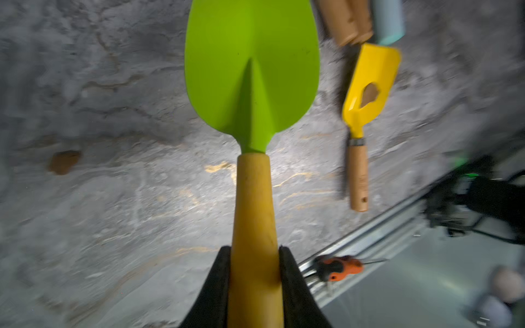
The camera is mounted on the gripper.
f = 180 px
**For this image, determine the depth of the clean green hand trowel. [centimeters] Answer in a sentence.**
The clean green hand trowel is at a depth of 9.5 cm.

**Grasp planning: width of the brown wooden handle at pixel (358, 158)? [centimeters] Answer in a sentence.**
The brown wooden handle at pixel (358, 158) is roughly 2.4 cm across.

**Tell me the distance from the viewpoint to the brown wooden handle at pixel (358, 158). [centimeters] Answer in a sentence.**
In this image, the depth of the brown wooden handle at pixel (358, 158) is roughly 23.6 cm.

